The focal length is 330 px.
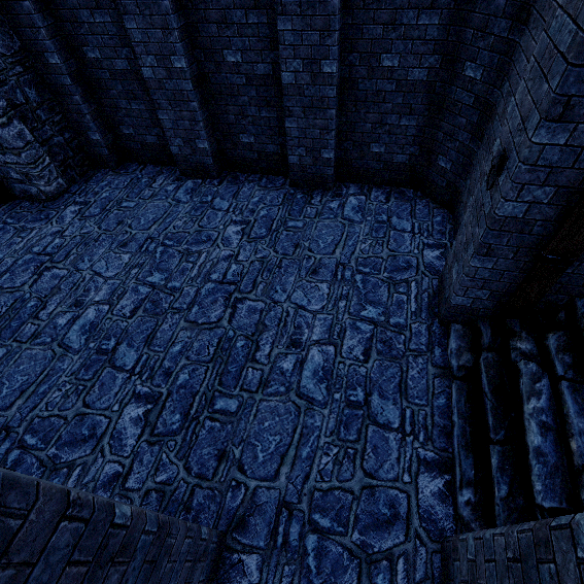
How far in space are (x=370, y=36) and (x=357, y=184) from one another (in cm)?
266

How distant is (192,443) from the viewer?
13.5ft

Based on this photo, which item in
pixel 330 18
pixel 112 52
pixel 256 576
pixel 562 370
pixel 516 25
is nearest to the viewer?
pixel 256 576

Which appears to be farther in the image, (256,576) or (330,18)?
(330,18)

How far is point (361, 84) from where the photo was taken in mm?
6042

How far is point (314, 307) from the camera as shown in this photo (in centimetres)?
536

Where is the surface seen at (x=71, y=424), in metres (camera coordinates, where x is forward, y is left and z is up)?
(4.40, 2.91, -1.77)

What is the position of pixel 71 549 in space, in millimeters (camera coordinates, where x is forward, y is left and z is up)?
(1356, 911, -1070)

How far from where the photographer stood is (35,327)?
217 inches

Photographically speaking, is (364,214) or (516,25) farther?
(364,214)

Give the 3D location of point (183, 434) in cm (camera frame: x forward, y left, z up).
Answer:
(421, 138, -183)

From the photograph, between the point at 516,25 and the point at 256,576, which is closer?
the point at 256,576

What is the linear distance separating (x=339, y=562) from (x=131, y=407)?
10.4 feet

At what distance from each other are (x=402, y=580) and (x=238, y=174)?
25.9 feet

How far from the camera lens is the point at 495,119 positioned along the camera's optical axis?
15.9 feet

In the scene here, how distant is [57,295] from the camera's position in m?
5.94

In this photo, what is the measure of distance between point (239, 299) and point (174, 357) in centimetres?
138

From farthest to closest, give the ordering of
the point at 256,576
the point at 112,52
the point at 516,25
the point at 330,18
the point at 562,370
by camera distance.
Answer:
the point at 112,52
the point at 330,18
the point at 516,25
the point at 562,370
the point at 256,576

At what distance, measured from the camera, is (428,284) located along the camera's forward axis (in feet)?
18.0

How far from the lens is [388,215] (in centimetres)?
672

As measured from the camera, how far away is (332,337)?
4.98 m

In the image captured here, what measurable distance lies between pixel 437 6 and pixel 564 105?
3.71m

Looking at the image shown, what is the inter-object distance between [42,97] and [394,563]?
33.3 ft
